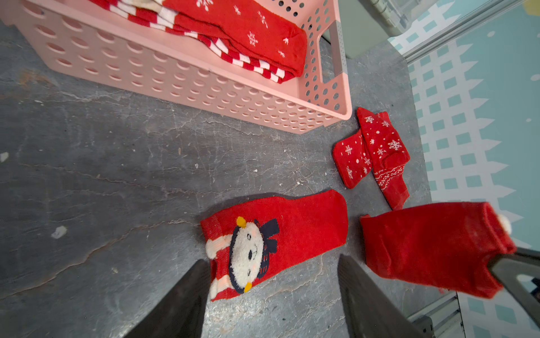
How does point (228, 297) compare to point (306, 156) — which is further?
point (306, 156)

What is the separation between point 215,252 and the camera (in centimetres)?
17.5

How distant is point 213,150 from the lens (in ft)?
0.699

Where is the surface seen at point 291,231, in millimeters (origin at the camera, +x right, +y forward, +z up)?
(24, 243, -81)

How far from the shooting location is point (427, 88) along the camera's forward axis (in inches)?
26.37

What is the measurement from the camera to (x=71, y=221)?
0.141 metres

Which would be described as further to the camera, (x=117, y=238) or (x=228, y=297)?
(x=228, y=297)

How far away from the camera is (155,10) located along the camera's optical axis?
0.591ft

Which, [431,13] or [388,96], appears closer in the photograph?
[388,96]

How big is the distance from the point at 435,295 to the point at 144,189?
0.637m

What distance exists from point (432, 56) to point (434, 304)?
0.734 metres

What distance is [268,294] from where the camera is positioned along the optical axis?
0.218m

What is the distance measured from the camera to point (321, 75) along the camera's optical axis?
0.276 m

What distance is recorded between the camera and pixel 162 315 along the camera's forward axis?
0.204ft

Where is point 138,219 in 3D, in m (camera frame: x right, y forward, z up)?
(-0.117, 0.164, -0.045)

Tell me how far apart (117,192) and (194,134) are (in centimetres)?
8.4

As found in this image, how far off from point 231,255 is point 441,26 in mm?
912
